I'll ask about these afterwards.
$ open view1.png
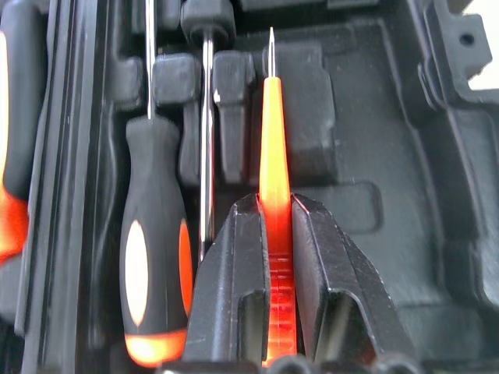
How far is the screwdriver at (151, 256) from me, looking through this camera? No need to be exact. 97 mm
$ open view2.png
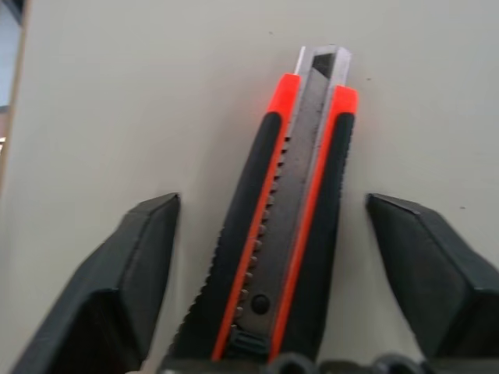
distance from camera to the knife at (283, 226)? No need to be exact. 87 mm
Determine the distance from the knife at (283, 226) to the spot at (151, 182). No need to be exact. 46 mm
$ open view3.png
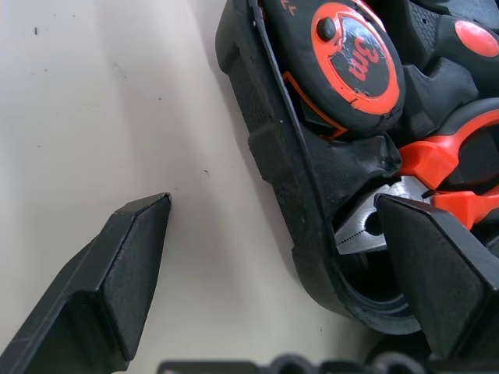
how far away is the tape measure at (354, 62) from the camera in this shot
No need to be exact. 106 mm
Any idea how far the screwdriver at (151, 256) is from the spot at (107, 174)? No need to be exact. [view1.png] 35 mm
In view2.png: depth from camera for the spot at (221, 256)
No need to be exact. 81 mm
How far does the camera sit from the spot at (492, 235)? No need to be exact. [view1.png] 90 mm
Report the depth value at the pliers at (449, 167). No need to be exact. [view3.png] 121 mm
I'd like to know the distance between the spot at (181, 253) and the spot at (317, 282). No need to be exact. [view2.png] 42 mm
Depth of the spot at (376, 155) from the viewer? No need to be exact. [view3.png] 111 mm
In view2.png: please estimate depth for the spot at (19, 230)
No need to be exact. 99 mm
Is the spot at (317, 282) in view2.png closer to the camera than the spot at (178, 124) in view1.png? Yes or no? yes
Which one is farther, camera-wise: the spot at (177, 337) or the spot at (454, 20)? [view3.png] the spot at (454, 20)
